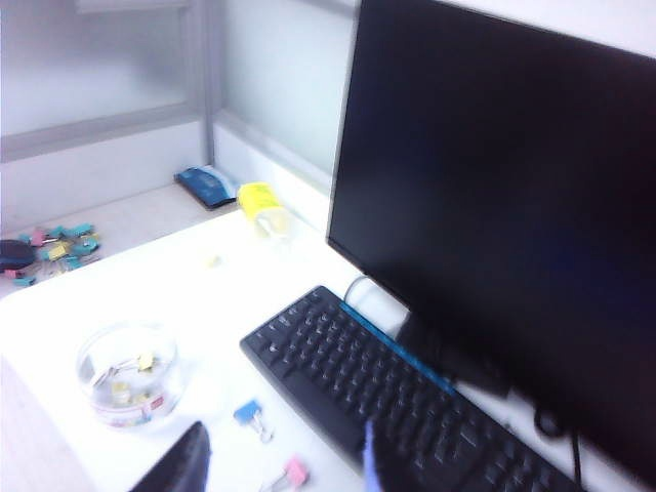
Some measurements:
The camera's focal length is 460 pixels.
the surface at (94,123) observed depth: 81.8 centimetres.
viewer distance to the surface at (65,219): 83.6 centimetres.
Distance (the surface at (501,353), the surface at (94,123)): 75.2 centimetres.
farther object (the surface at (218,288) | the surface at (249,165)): The surface at (249,165).
